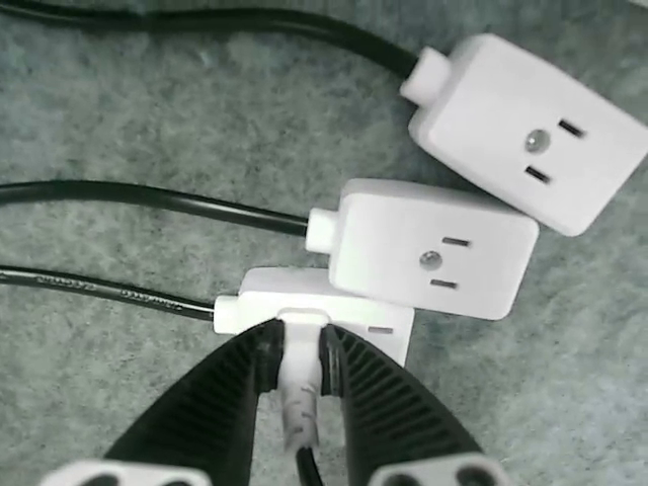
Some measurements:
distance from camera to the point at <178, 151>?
Close to 12.8 cm.
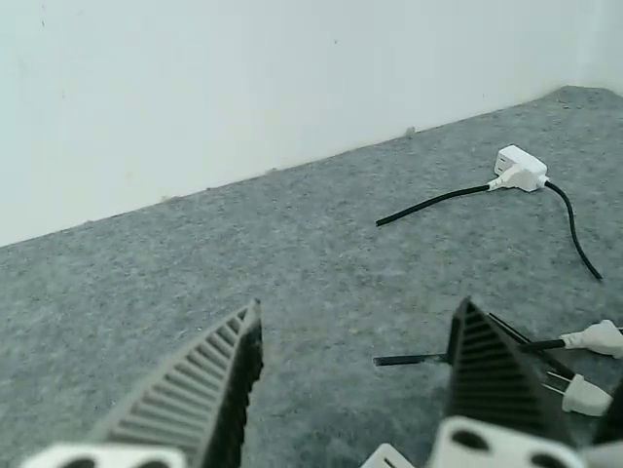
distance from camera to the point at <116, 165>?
Close to 40.8 cm.
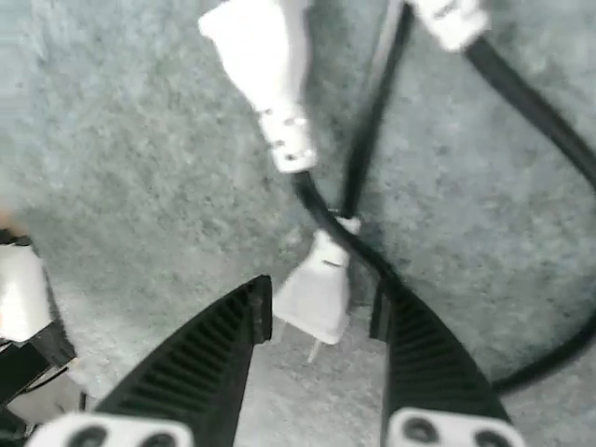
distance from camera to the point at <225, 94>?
Close to 11.7 cm.
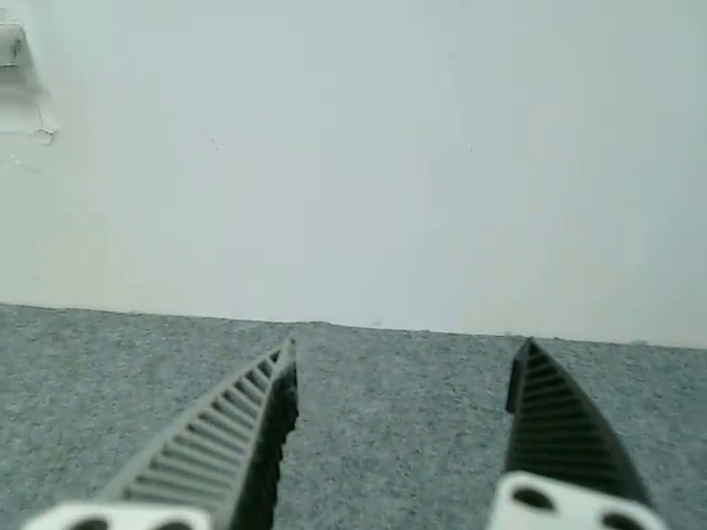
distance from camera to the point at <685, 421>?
Close to 37.2 cm.
